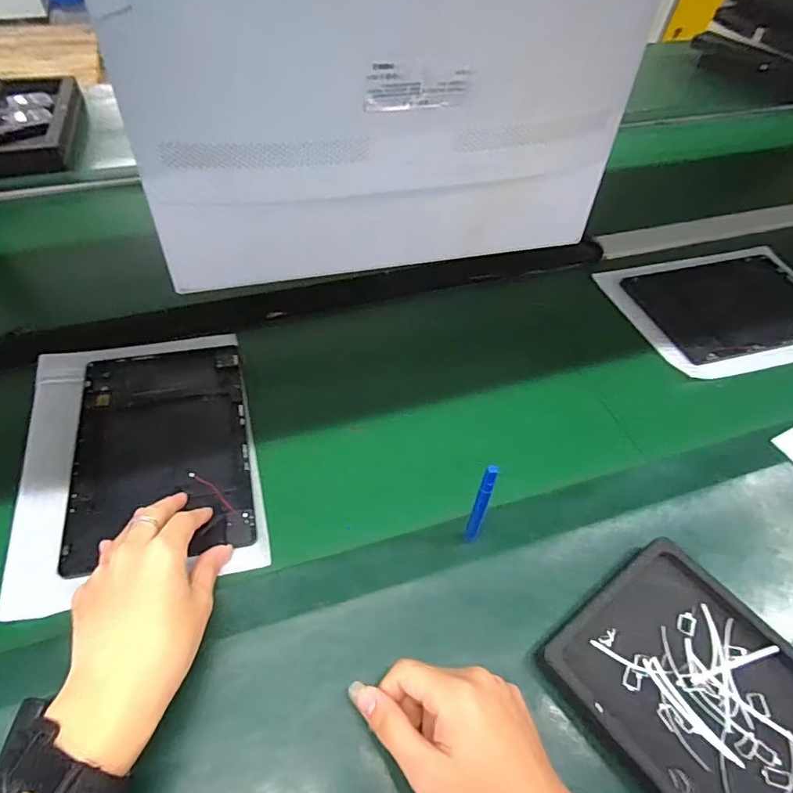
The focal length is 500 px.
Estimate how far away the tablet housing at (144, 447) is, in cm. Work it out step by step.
Edges: (190, 349), (190, 555)
Real span ≈ 19.4 cm
Apparent span = 555 - 349 = 206 px
Distance from the camera = focal length · real span / apparent span = 500 · 19.4 / 206 = 47.1 cm
